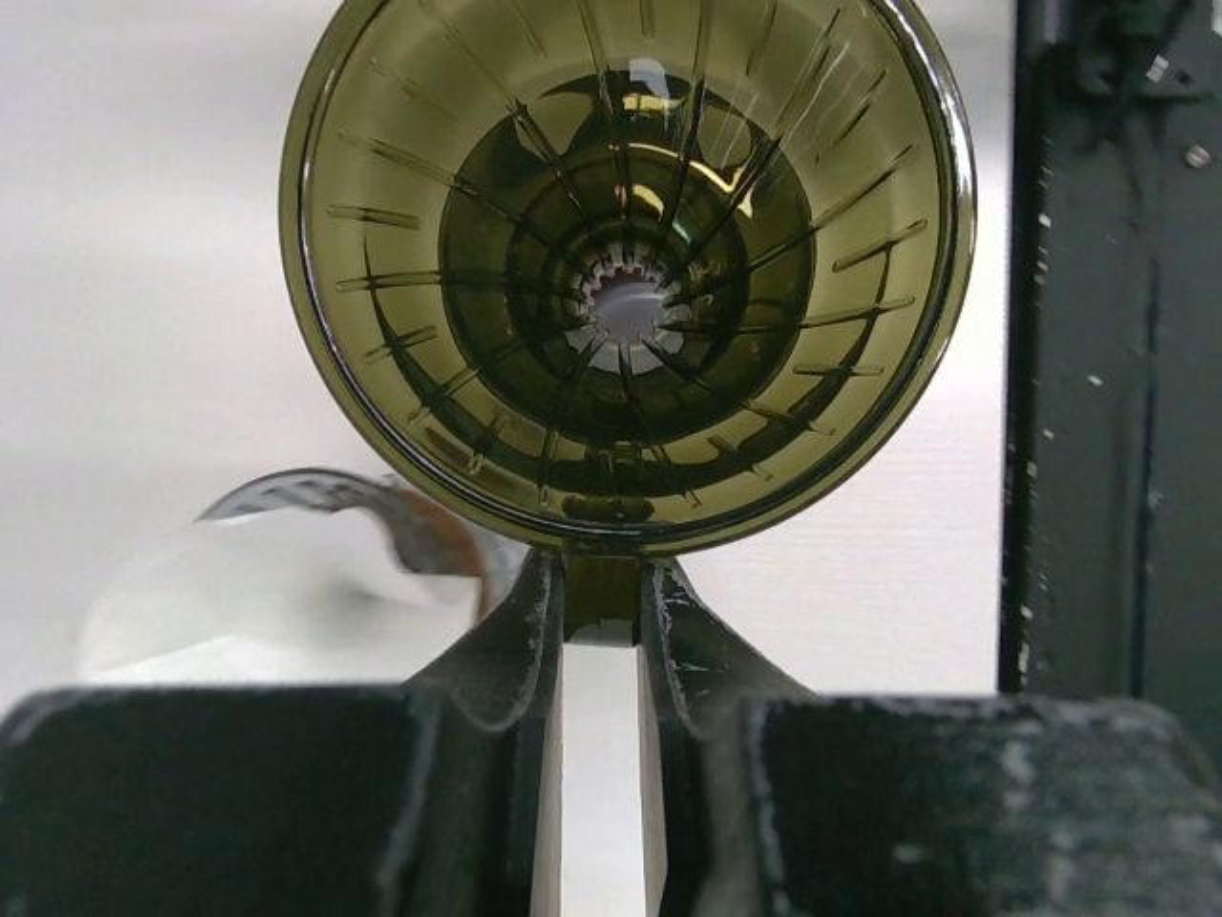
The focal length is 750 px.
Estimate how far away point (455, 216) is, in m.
0.164
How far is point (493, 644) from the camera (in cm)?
9.2
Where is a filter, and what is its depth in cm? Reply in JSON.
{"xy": [631, 256], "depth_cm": 18.9}
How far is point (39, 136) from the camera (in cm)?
44.1
